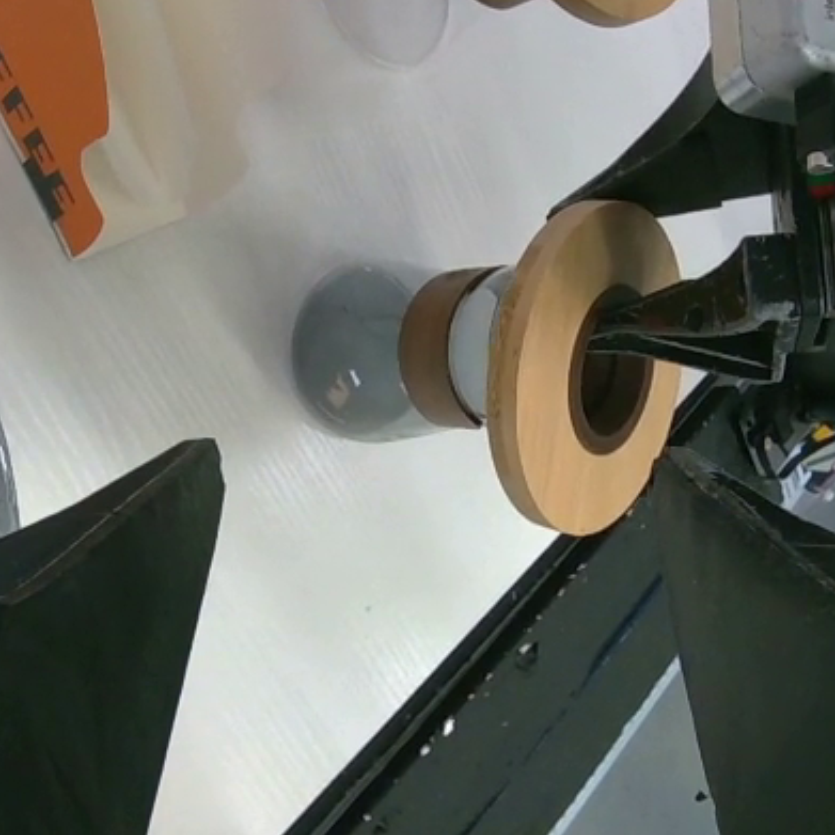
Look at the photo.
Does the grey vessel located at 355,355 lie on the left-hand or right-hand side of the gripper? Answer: left
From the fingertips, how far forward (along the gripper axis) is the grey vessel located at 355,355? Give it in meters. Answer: 0.177
